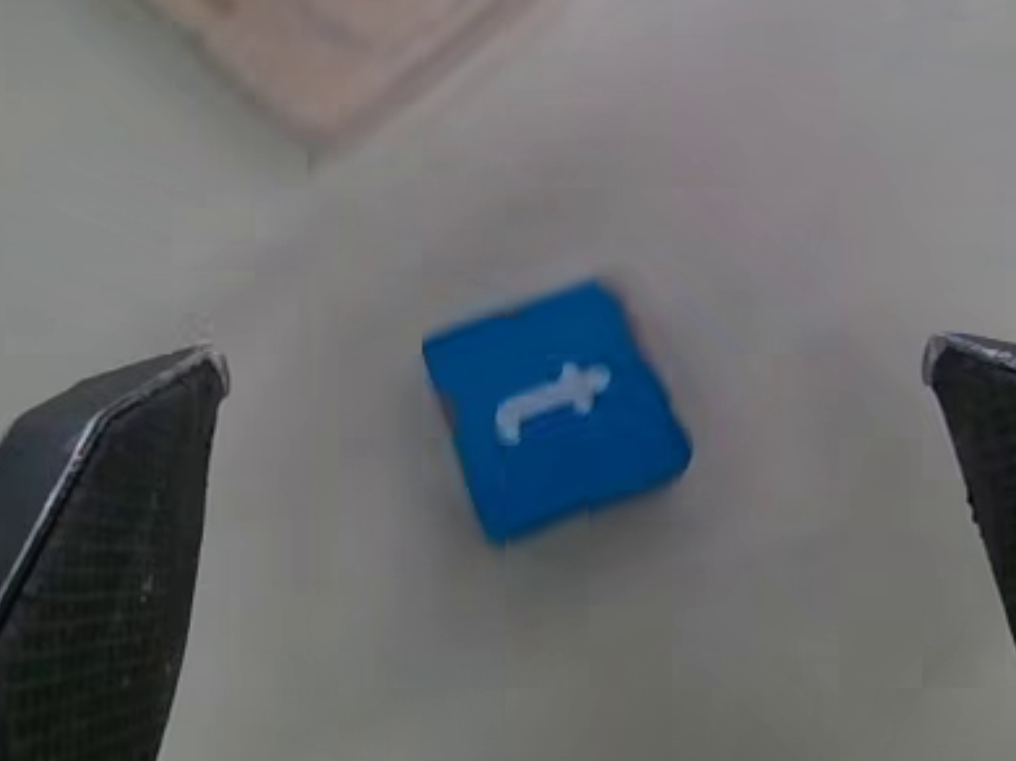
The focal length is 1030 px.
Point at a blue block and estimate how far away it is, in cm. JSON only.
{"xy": [561, 410], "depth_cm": 13.6}
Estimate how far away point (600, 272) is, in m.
0.156
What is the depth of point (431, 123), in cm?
17.3
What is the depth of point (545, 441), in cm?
13.4
